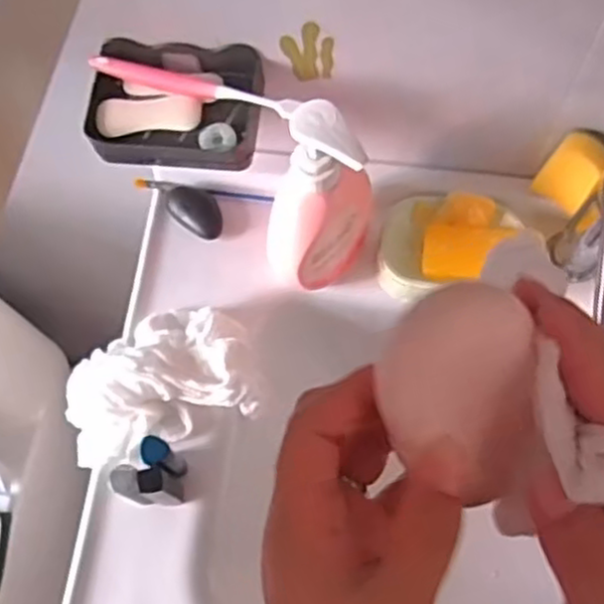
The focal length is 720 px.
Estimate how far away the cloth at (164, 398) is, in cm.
62.9
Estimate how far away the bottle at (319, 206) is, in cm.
56.8
